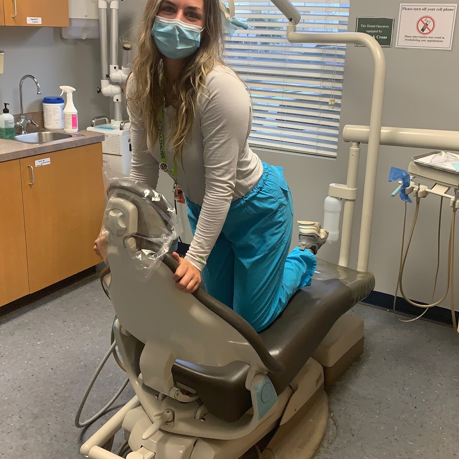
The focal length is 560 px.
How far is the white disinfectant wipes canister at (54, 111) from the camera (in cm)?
318.8
